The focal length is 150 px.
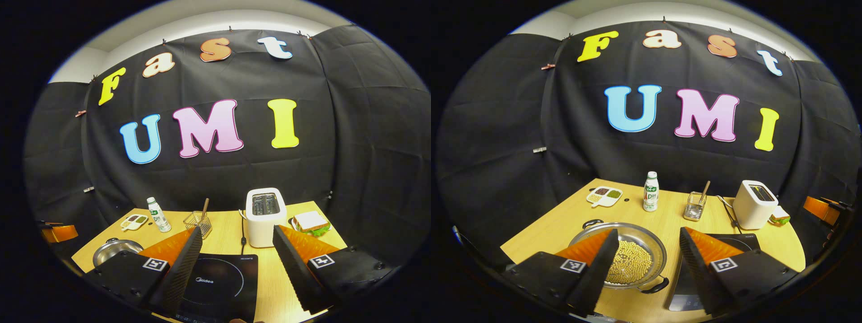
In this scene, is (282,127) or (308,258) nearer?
(308,258)

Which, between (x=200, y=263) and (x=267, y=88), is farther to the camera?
(x=267, y=88)

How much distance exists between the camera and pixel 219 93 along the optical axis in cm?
75.6

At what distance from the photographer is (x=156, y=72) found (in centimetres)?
74.8

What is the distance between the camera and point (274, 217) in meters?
0.36

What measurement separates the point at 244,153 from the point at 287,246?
2.421 feet

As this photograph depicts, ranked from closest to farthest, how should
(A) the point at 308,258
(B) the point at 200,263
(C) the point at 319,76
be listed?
(A) the point at 308,258 → (B) the point at 200,263 → (C) the point at 319,76

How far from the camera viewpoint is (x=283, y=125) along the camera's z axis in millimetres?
744

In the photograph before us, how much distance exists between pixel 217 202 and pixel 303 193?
566mm

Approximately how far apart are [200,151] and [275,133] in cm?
44.6

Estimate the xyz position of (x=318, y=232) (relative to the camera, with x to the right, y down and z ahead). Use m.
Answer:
(0.339, 0.274, 0.334)

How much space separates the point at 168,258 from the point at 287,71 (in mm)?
1087

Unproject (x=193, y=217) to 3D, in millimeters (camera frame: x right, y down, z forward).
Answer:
(-122, 331, 694)

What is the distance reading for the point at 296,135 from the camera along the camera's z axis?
741mm

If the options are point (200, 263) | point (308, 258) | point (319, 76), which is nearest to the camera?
point (308, 258)

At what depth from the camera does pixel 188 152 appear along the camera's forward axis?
83.3cm

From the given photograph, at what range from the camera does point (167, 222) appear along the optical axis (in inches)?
24.40

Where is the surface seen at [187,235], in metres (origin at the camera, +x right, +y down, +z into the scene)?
(-0.029, 0.081, 0.120)

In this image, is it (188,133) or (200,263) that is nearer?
(200,263)

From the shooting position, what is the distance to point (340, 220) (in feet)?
2.07

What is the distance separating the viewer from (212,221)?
651 mm

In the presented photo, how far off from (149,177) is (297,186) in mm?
966

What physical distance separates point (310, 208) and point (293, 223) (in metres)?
0.17
